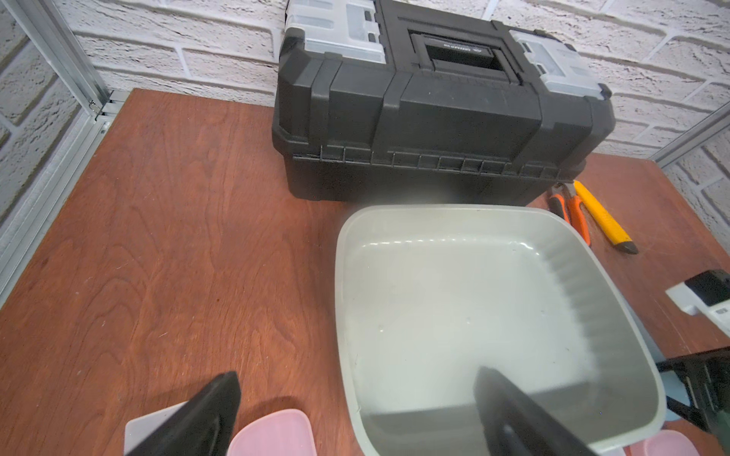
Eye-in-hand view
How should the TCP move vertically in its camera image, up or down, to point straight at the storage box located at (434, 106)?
up
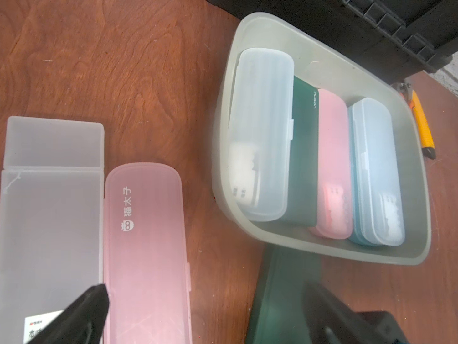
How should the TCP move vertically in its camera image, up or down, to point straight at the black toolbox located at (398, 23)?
up
